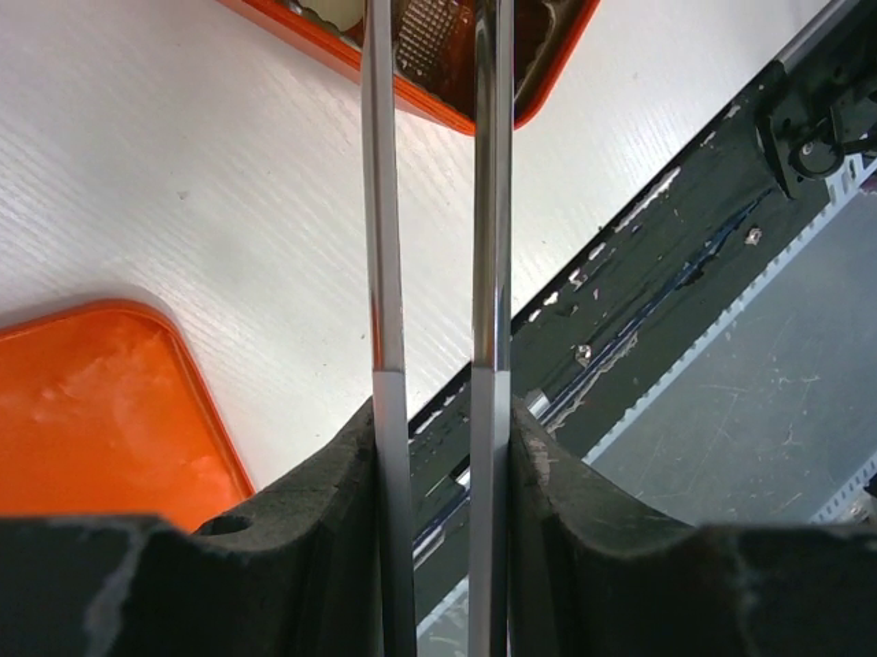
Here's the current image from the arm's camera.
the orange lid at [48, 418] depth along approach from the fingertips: 3.4 centimetres.
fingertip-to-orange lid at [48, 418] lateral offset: Left 14.7 centimetres.
